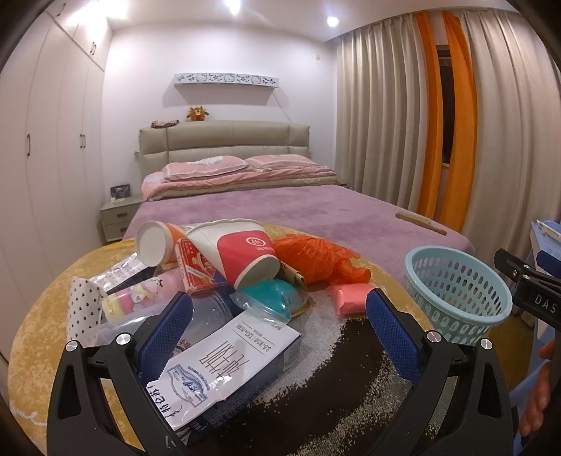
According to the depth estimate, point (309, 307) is 23.1cm from the camera.
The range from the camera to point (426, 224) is 103.2cm.
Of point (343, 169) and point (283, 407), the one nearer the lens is point (283, 407).
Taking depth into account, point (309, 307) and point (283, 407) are 12.1cm apart.
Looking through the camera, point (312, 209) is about 121.6cm away.
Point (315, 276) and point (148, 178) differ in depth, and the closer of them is point (315, 276).
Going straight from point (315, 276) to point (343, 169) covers 262.6cm.
